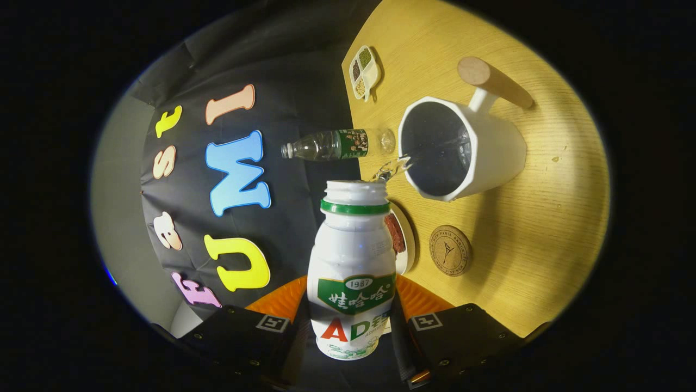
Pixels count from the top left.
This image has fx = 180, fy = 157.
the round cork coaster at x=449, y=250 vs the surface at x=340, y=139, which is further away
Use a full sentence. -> Out of the round cork coaster at x=449, y=250 and the surface at x=340, y=139, the one further from the camera is the surface at x=340, y=139.
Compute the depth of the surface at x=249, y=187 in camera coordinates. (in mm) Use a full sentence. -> The surface at x=249, y=187 is at a depth of 592 millimeters.
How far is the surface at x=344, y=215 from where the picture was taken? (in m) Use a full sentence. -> The z-distance from the camera to the surface at x=344, y=215 is 0.090 meters.
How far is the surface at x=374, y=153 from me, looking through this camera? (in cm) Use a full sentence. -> Looking through the camera, the surface at x=374, y=153 is about 33.1 centimeters away.
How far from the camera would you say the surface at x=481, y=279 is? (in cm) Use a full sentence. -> Along the camera's viewing axis, the surface at x=481, y=279 is 17.1 centimeters out.
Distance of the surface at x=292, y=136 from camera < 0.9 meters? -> Yep
